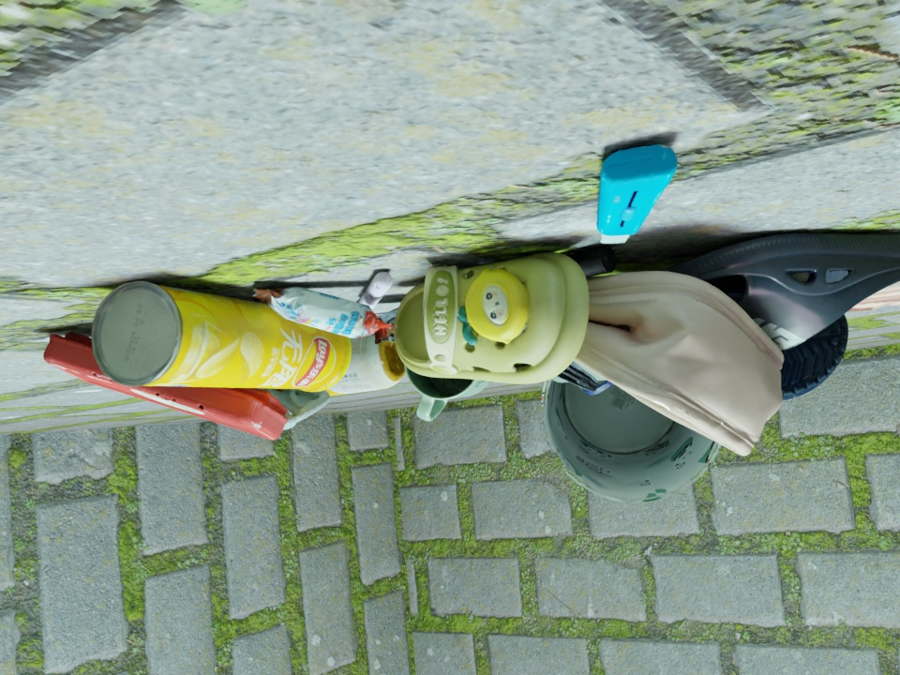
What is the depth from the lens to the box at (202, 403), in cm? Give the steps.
Edge pixels: (48, 344), (292, 420)
Physical size across the view ~ 22.7 cm
Size in pixels = sqrt((292 - 48)**2 + (420 - 344)**2) = 256 px
Focal length ~ 860 px
Depth = focal length * physical size / size in pixels = 860 * 22.7 / 256 = 76.3 cm
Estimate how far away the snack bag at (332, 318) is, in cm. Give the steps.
Edge pixels: (255, 293), (392, 331)
Physical size across the view ~ 10.6 cm
Size in pixels = sqrt((392 - 255)**2 + (331 - 293)**2) = 142 px
Depth = focal length * physical size / size in pixels = 860 * 10.6 / 142 = 64.2 cm
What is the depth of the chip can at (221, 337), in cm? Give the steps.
Edge pixels: (92, 331), (351, 347)
Physical size across the view ~ 19.8 cm
Size in pixels = sqrt((351 - 92)**2 + (347 - 331)**2) = 259 px
Depth = focal length * physical size / size in pixels = 860 * 19.8 / 259 = 65.7 cm
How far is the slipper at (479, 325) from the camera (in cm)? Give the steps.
Edge pixels: (395, 318), (588, 318)
Physical size across the view ~ 13.8 cm
Size in pixels = 588 - 395 = 193 px
Depth = focal length * physical size / size in pixels = 860 * 13.8 / 193 = 61.5 cm
